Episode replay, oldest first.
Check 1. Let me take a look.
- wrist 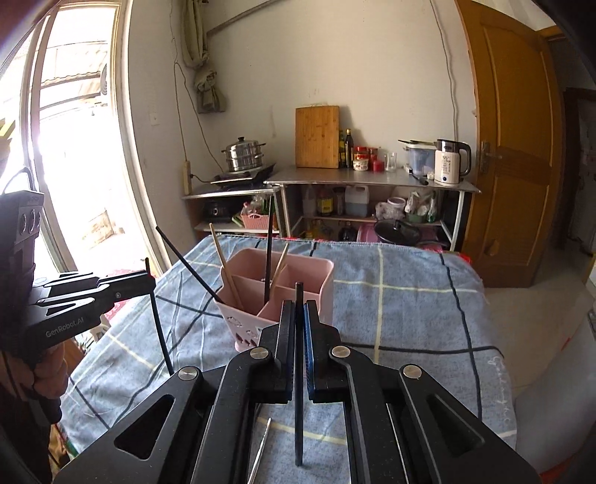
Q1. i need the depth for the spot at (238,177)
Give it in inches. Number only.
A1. 51.4

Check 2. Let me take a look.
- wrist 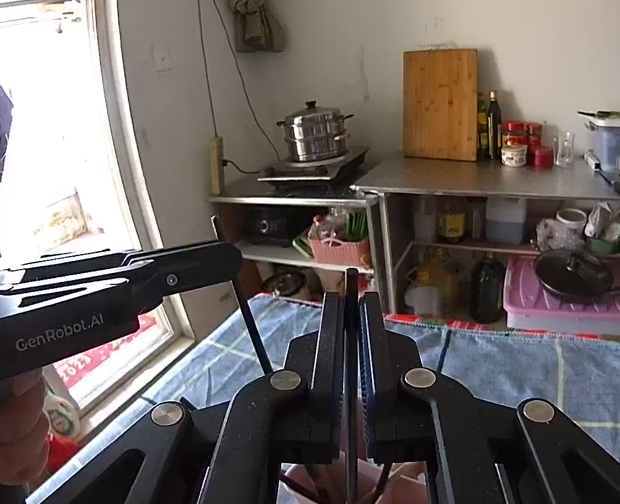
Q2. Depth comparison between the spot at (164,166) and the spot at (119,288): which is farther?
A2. spot at (164,166)

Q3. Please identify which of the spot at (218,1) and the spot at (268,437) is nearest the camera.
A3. spot at (268,437)

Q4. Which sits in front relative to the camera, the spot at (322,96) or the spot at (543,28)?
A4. spot at (543,28)

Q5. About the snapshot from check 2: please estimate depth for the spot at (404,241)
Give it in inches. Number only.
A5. 56.3

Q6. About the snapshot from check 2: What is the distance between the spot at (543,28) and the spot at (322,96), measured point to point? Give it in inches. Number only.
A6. 39.6

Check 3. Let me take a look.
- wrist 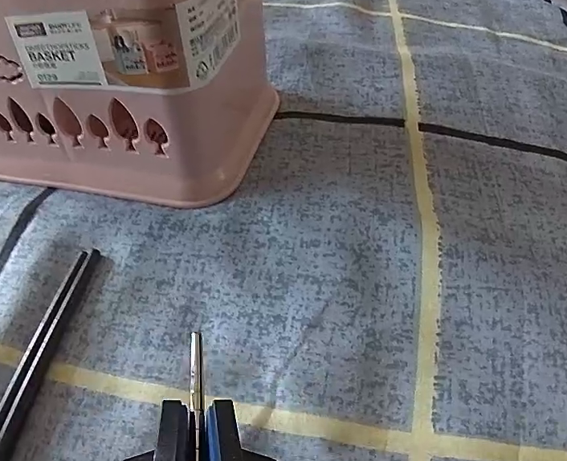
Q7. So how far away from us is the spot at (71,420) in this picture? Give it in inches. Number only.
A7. 5.4

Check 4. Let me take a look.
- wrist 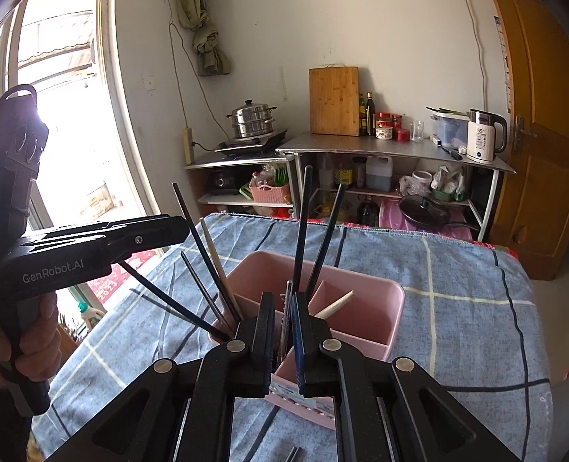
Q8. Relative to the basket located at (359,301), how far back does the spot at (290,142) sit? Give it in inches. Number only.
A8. 40.2

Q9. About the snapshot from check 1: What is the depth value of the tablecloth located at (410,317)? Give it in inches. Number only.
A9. 13.7

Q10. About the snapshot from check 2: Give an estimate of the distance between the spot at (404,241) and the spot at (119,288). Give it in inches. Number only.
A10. 54.6

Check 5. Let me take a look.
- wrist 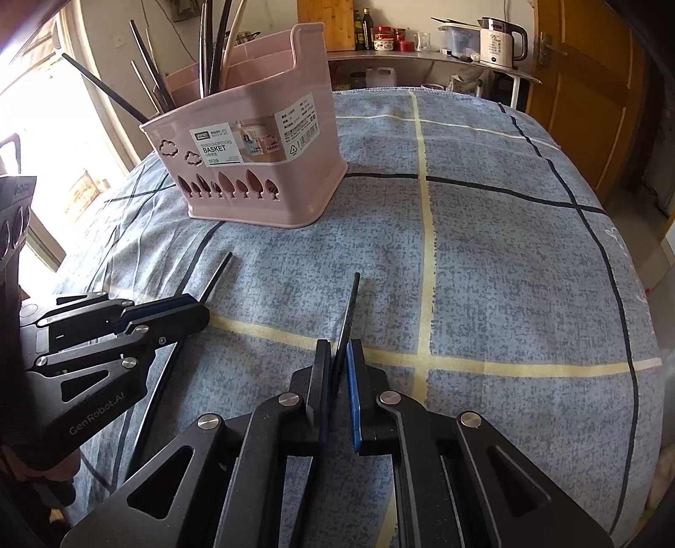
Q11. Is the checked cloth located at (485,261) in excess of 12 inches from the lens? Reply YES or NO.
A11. NO

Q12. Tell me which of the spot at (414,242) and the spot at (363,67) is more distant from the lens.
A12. spot at (363,67)

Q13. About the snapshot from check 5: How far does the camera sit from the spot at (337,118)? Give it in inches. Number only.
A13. 12.0

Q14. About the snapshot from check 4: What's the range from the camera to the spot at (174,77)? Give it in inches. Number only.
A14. 43.9

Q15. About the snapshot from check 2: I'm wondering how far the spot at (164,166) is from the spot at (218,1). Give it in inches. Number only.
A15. 30.1

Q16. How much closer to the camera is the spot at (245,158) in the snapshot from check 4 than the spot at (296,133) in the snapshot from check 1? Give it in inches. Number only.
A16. 9.7

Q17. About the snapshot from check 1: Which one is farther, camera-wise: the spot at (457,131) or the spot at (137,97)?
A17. spot at (457,131)

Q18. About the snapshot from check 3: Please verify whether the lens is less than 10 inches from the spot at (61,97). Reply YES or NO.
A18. YES

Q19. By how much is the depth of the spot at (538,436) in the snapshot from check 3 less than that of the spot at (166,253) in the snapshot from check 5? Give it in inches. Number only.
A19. 2.5

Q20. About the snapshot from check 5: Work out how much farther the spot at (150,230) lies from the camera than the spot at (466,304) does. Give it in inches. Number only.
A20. 3.3

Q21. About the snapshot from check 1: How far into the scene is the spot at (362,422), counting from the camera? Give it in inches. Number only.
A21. 1.8

